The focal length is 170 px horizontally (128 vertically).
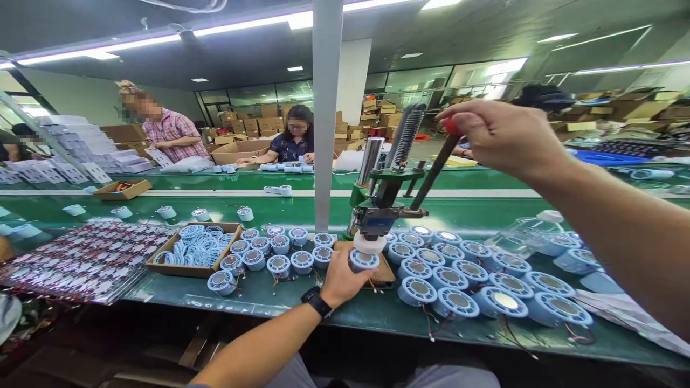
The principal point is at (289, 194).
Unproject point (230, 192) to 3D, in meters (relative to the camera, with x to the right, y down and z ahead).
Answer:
(-0.326, -0.018, 0.931)

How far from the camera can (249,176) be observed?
1.317 meters

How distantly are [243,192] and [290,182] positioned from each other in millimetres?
374

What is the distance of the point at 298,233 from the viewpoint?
0.525 metres

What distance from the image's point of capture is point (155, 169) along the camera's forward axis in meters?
1.650

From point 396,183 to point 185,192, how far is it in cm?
107.9

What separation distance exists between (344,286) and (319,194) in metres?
0.255

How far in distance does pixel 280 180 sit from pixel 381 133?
5.145 m

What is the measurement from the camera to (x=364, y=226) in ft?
1.051

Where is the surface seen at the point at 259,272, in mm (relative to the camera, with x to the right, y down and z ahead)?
(-80, 279, 461)

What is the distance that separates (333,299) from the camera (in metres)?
0.311

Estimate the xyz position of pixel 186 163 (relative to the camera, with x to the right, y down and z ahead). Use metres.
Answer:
(-0.857, -0.347, 1.405)

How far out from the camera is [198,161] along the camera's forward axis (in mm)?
1418

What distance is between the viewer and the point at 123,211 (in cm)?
79.1

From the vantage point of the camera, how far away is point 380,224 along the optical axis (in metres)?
0.314

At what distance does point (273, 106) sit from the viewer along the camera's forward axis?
188.67 inches

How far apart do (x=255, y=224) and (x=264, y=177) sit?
0.666 metres
